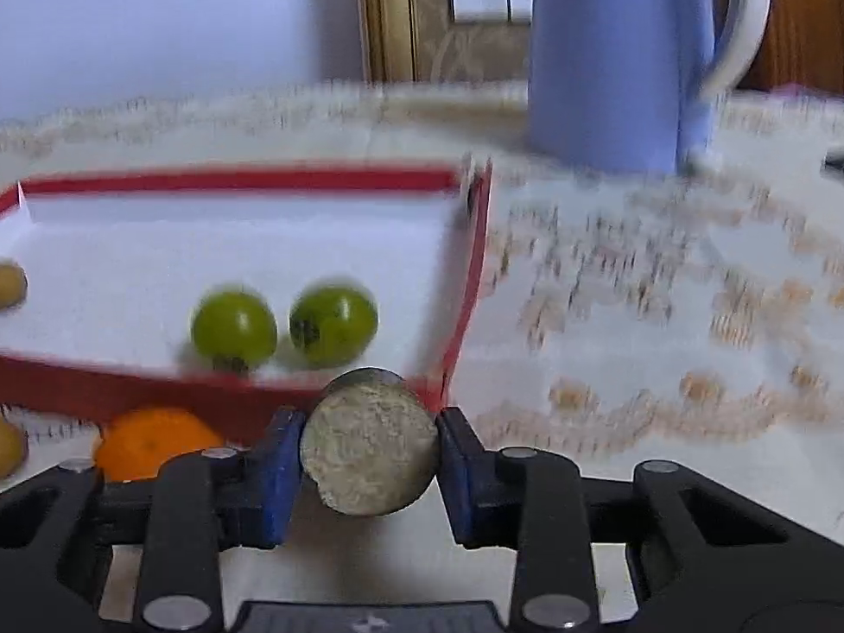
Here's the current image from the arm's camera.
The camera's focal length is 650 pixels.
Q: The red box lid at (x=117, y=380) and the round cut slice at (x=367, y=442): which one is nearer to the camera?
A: Looks like the round cut slice.
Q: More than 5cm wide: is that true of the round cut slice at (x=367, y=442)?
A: No
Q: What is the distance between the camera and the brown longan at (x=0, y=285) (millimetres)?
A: 294mm, roughly.
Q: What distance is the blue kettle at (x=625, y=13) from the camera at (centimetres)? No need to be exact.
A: Close to 37cm.
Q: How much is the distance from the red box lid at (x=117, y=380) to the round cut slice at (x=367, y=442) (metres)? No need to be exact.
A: ~0.12m
